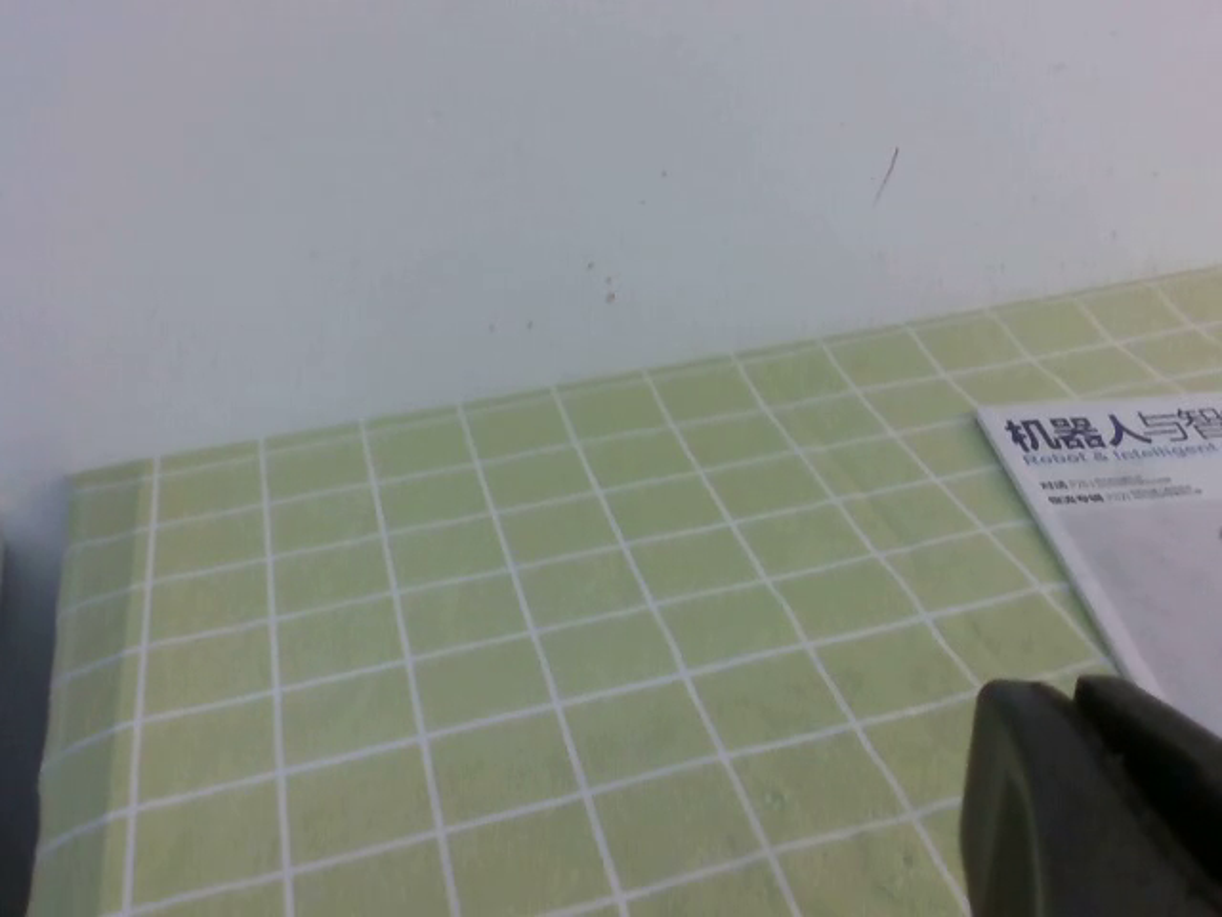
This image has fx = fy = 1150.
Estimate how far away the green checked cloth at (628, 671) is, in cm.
46.5
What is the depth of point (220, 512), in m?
0.568
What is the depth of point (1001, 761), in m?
0.101
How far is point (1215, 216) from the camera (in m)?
0.722
